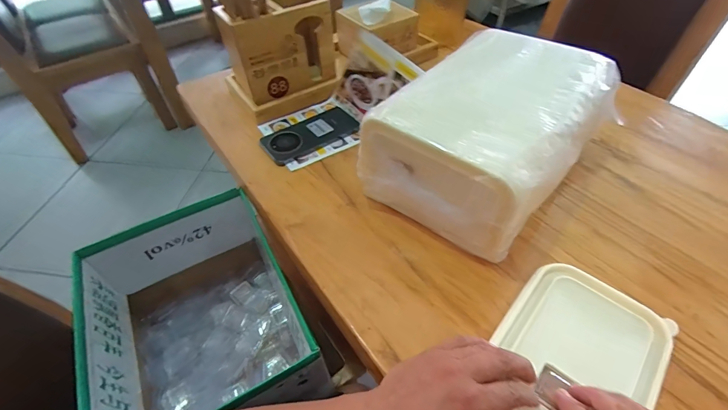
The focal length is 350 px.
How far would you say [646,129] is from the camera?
601 millimetres

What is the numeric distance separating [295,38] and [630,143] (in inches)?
22.49

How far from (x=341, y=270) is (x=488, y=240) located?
17.2cm

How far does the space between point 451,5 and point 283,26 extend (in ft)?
1.327

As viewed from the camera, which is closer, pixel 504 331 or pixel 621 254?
pixel 504 331

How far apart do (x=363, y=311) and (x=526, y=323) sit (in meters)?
0.171

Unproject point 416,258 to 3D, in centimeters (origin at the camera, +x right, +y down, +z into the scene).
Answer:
(6.4, 6.5, 43.0)

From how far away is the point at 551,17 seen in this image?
1.132 m

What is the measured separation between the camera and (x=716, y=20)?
0.850 meters

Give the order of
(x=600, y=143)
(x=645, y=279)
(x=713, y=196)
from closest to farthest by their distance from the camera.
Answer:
(x=645, y=279) < (x=713, y=196) < (x=600, y=143)

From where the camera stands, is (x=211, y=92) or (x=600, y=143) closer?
(x=600, y=143)

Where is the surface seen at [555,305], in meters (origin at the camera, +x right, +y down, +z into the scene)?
(0.204, 0.107, 0.376)

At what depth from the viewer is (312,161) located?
1.817 feet

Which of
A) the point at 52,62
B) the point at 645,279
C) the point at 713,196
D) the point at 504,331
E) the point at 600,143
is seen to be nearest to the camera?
the point at 504,331

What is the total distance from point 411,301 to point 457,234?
0.309 ft

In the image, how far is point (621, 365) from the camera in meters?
0.335

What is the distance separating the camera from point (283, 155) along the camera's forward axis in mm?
555

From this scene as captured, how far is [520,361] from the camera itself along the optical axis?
0.984ft

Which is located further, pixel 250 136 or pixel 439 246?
pixel 250 136

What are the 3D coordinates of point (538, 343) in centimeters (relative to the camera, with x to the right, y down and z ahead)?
(17.3, 13.8, 35.1)

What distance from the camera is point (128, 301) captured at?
58.8 cm

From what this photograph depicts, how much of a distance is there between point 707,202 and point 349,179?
1.583 ft

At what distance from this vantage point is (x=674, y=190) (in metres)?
0.491
